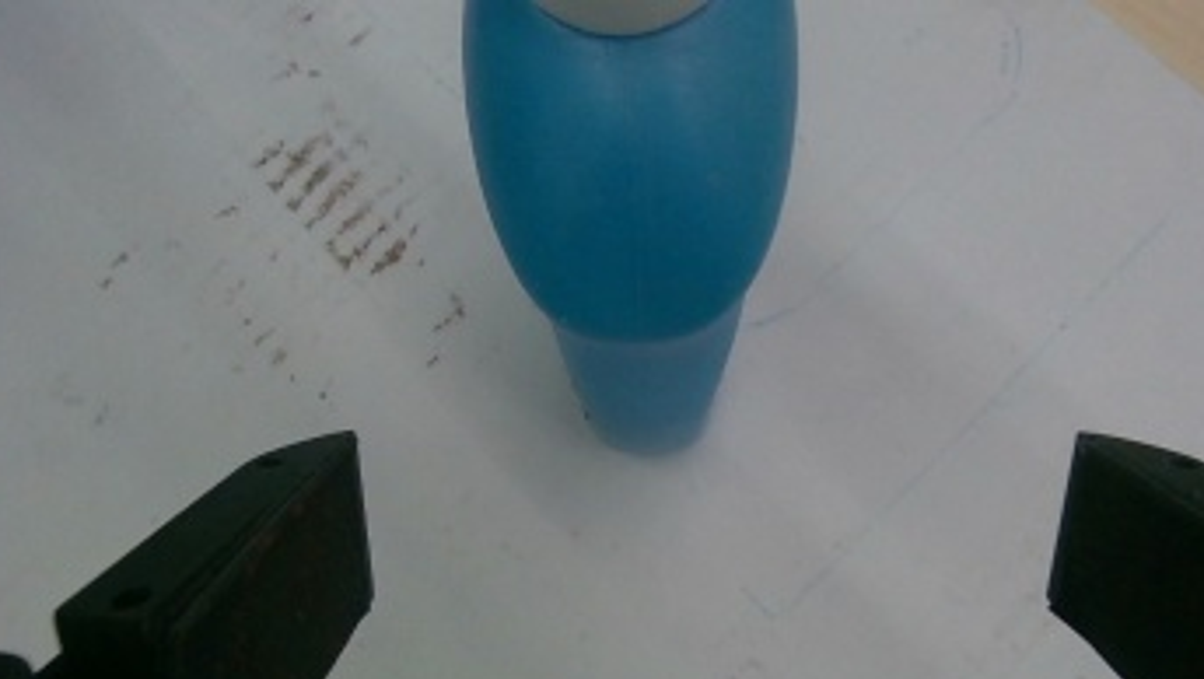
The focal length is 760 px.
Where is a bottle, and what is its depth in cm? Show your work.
Position in the image: (628, 194)
Edges: (495, 227), (775, 227)
Span in pixels = 775 - 495 = 280 px
Real span ≈ 4.4 cm
Distance = focal length * real span / span in pixels = 760 * 4.4 / 280 = 11.9 cm
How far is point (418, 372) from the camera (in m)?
0.28
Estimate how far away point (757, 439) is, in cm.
26.6
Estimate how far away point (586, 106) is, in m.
0.10
